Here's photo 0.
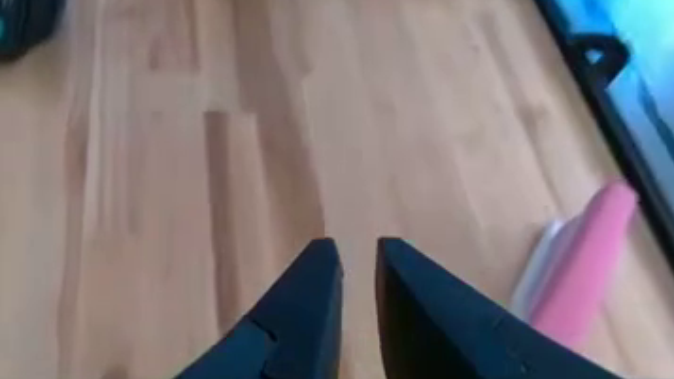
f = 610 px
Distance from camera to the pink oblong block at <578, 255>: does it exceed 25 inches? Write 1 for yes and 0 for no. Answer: 0
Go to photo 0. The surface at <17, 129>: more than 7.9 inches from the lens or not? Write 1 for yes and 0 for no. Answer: 1
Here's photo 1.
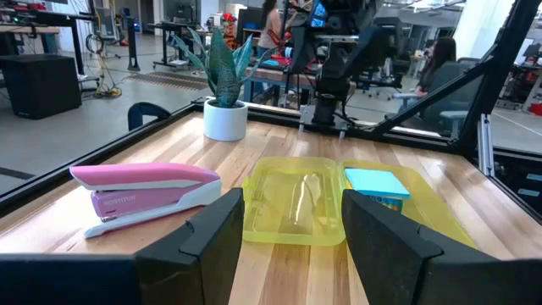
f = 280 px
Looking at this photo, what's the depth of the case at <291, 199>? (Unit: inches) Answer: 16.6
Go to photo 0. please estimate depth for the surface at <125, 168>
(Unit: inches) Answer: 17.5
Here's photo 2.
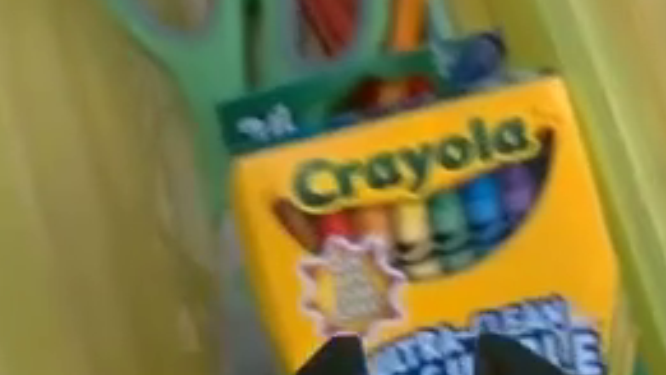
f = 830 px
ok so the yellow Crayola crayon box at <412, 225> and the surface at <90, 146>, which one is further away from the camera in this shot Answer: surface at <90, 146>
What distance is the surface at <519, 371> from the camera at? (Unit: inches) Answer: 3.6
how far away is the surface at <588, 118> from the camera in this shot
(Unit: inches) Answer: 8.5
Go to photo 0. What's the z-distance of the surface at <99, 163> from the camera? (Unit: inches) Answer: 17.3
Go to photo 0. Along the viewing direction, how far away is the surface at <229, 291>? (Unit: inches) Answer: 16.5
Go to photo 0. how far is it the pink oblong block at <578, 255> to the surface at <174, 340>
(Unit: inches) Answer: 11.3
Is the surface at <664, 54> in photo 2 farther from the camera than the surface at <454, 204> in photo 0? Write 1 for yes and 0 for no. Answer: 0
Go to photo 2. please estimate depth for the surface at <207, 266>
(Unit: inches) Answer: 8.3
